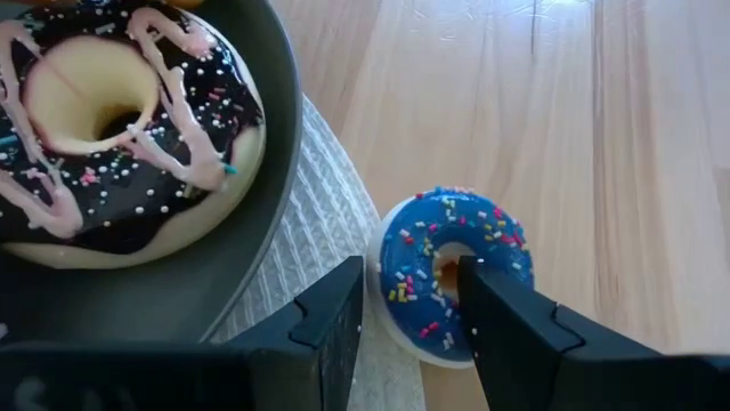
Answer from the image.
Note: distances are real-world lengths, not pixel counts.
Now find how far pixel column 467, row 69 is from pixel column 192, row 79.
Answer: 9.8 centimeters.
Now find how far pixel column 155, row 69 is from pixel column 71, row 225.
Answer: 4.2 centimeters.
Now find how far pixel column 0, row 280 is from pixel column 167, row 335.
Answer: 4.6 centimeters.
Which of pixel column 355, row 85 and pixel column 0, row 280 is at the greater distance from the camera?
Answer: Pixel column 355, row 85.
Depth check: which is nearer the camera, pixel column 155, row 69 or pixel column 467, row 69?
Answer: Pixel column 155, row 69.
